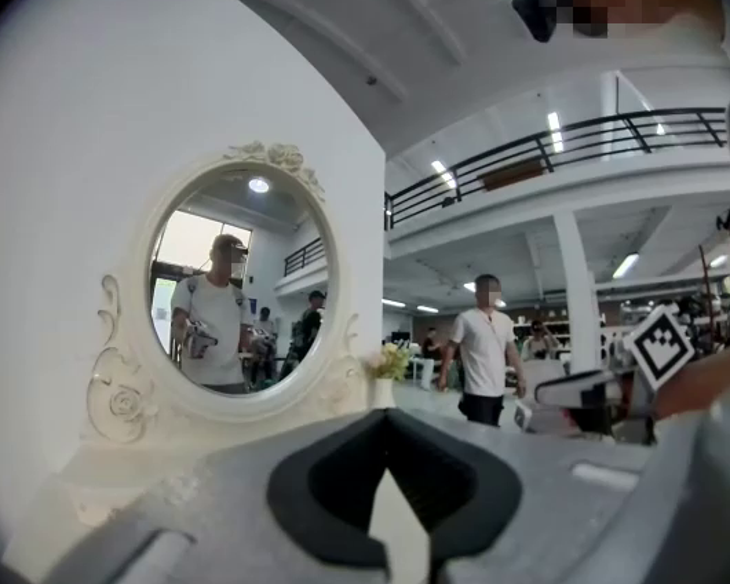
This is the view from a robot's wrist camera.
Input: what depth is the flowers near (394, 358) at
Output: 0.69 m
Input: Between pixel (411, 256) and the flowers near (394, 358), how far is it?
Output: 3.03 m
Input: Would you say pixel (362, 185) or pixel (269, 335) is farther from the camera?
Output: pixel (362, 185)
